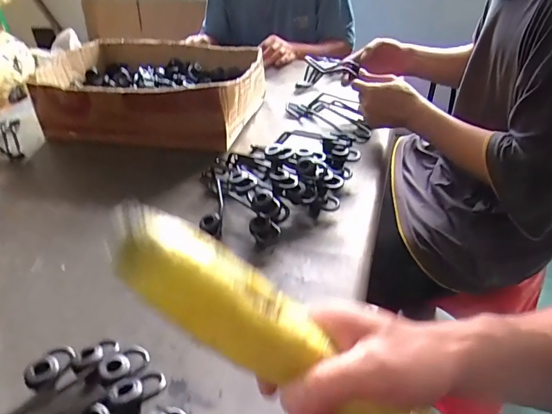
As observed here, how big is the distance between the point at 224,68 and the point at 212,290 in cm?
87.7

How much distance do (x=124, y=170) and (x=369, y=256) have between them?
58.1 centimetres

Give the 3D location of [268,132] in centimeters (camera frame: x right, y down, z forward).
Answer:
(-1.5, -15.6, 88.9)

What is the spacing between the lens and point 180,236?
0.251 m

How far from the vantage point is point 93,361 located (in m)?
0.434

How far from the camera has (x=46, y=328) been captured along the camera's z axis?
0.509 metres

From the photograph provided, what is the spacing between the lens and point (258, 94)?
0.984m

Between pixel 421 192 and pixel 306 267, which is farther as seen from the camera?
pixel 421 192

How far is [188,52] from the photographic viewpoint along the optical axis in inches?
40.65

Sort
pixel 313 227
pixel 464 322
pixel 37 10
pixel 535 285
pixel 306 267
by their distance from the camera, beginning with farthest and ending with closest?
pixel 37 10
pixel 535 285
pixel 313 227
pixel 306 267
pixel 464 322

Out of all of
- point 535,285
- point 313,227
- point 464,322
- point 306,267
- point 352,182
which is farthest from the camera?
point 535,285

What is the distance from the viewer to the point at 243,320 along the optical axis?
0.244m

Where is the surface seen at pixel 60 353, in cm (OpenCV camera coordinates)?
(-22.9, 15.5, 45.2)

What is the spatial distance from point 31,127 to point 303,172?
0.671 metres

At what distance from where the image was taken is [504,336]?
0.926 feet

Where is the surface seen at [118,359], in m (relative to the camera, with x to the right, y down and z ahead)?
(-0.163, 0.157, 0.439)

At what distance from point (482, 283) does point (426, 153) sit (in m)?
0.364

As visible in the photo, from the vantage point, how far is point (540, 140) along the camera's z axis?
63.7 centimetres

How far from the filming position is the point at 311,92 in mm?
1082

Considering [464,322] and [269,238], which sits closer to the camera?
[464,322]

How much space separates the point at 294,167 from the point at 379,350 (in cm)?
45.7

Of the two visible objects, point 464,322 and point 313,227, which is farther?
point 313,227

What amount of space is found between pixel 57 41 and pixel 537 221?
2384mm
